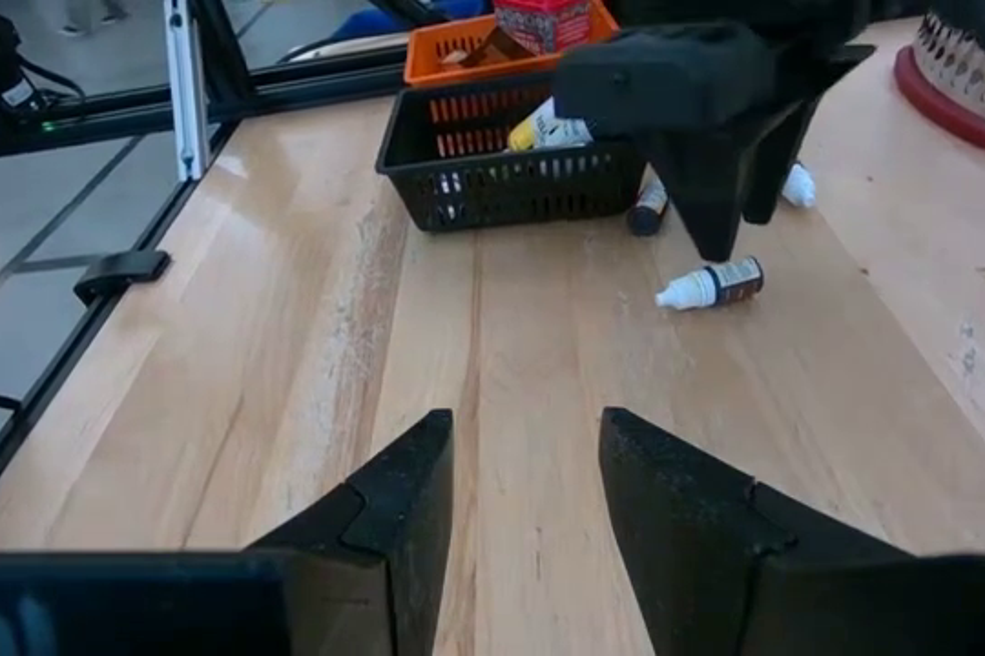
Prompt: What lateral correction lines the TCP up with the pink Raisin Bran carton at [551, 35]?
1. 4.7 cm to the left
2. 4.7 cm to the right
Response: 2

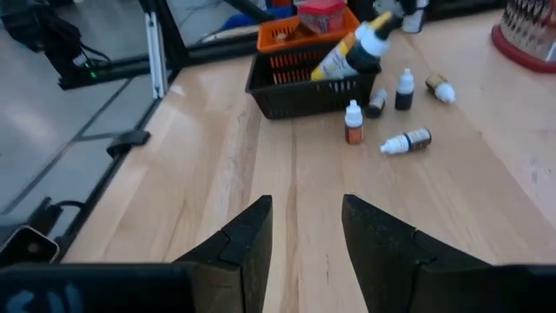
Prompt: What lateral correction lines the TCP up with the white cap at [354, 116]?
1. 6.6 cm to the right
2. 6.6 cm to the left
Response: 1

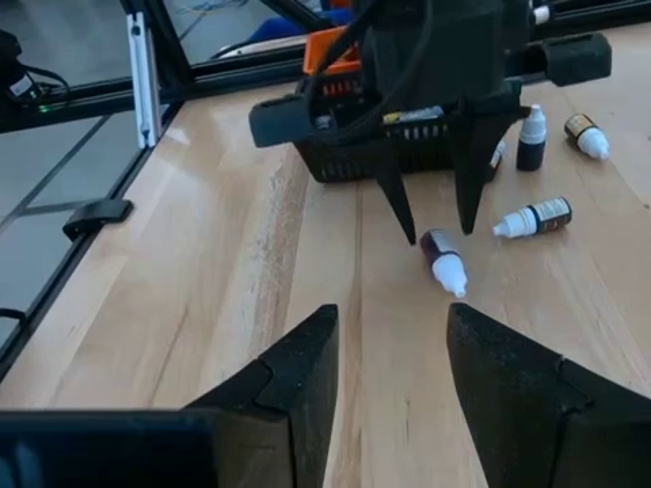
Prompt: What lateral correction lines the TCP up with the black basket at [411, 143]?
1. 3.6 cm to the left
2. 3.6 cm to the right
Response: 2

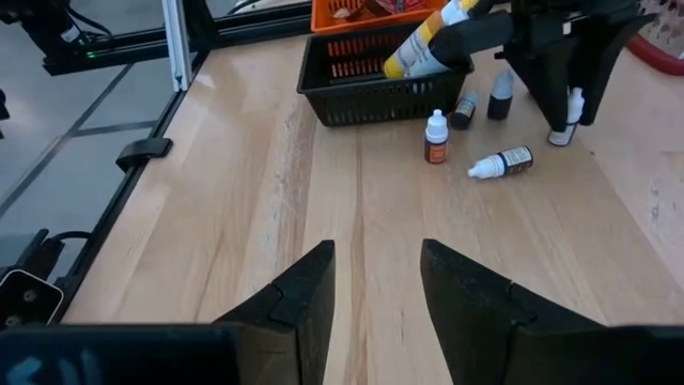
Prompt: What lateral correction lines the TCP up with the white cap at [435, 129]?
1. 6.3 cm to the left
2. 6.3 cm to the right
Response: 2

